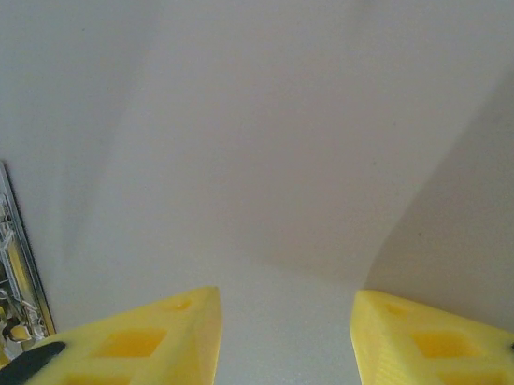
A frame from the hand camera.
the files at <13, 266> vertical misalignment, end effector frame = Down by 4.0 cm.
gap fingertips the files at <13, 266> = 14.6 cm.
